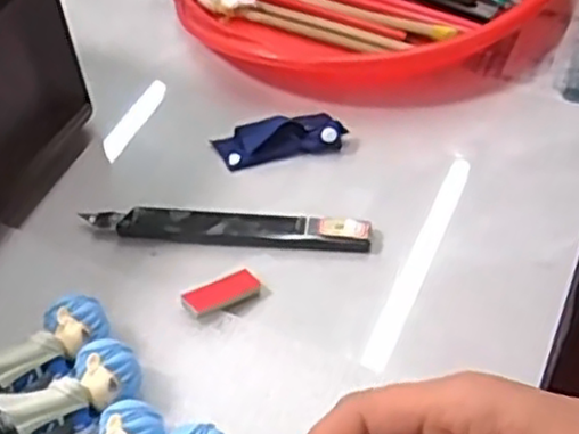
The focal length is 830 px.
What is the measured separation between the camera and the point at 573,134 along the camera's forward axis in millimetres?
437

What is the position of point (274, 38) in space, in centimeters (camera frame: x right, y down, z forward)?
(-0.9, -10.8, 49.7)

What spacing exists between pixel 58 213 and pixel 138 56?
12.9 centimetres

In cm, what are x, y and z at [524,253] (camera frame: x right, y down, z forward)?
(11.1, 1.7, 39.0)

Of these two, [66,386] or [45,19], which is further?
[45,19]

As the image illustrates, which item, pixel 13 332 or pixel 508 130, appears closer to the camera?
pixel 13 332

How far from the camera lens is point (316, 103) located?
1.526ft

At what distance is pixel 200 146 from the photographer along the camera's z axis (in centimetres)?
44.7

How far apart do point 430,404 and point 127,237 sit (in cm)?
18.8

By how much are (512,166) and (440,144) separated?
3.9 centimetres

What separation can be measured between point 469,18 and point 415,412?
288mm

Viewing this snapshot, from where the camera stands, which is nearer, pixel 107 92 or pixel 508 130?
pixel 508 130

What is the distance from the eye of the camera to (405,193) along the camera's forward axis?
0.415 metres

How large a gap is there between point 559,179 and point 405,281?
0.107 meters

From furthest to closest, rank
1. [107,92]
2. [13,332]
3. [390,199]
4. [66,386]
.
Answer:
[107,92] → [390,199] → [13,332] → [66,386]

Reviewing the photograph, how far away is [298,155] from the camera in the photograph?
433 mm

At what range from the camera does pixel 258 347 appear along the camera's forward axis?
36.0 cm

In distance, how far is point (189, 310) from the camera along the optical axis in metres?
0.368

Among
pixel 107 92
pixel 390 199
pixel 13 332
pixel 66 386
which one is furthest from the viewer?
pixel 107 92

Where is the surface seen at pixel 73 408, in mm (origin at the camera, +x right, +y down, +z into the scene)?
(-83, 74, 319)

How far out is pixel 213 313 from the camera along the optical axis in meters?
0.368

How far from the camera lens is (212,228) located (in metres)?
0.397

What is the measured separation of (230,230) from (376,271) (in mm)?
72
